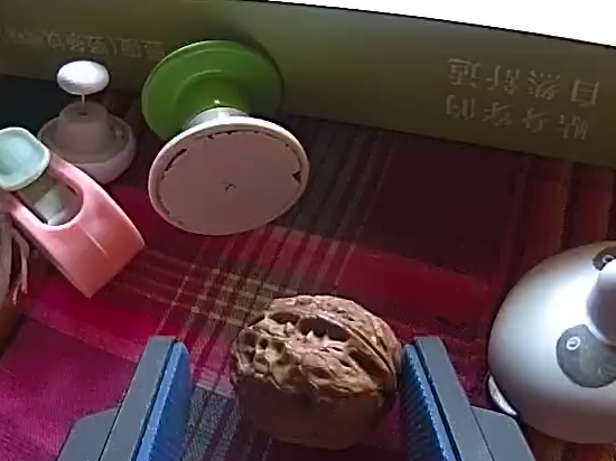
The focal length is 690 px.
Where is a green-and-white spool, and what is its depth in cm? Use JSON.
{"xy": [221, 149], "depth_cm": 13.5}
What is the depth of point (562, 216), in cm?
14.4
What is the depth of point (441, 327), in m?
0.133
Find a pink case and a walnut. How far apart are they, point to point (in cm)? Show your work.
Pink case: pixel (58, 205), depth ≈ 14.6 cm
Walnut: pixel (314, 368), depth ≈ 10.8 cm
Offset across the image ≈ 6.0 cm
Depth offset = 14.6 - 10.8 = 3.8 cm
Distance = √(offset across the image² + depth offset²) = √(6.0² + 3.8²) = 7.1 cm
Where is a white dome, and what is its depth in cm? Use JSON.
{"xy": [599, 338], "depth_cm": 10.4}
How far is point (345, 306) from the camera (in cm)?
11.8
